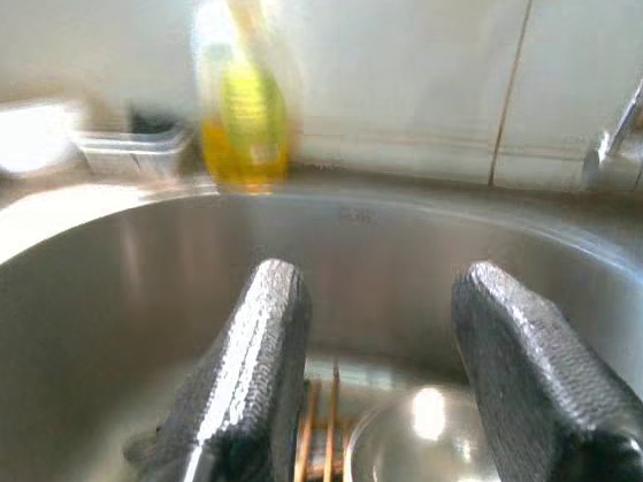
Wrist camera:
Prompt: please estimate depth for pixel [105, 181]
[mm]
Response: 391 mm

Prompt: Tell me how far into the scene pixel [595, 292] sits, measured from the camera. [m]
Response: 0.321 m

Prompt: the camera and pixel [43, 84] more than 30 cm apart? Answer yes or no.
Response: yes

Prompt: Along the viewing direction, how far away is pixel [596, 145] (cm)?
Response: 29.3 cm

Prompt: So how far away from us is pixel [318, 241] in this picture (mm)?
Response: 412 mm

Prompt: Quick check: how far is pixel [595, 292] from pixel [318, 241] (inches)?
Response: 8.7 in

